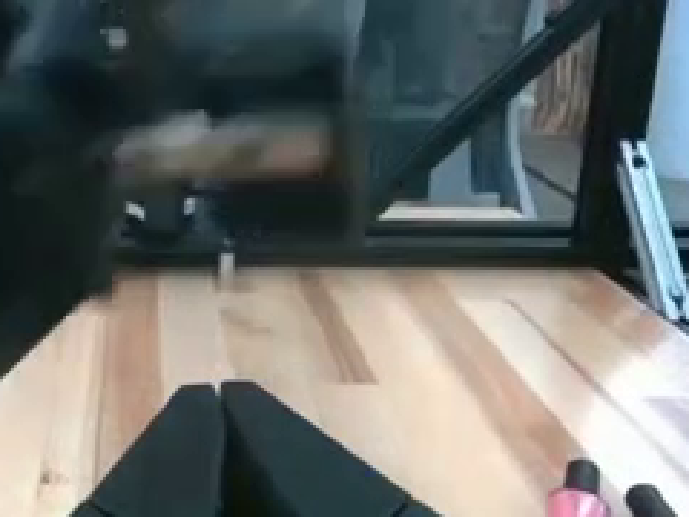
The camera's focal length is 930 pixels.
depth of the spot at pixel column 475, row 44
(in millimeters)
Close to 1915 millimeters.
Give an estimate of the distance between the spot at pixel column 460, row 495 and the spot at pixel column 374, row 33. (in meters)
Straight line: 1.40 meters.
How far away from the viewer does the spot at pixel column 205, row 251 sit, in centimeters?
75 centimeters from the camera.
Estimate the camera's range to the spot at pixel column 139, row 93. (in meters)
That's 0.17 meters.
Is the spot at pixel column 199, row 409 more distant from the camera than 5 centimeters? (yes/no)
yes
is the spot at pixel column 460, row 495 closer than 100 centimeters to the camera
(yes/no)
yes
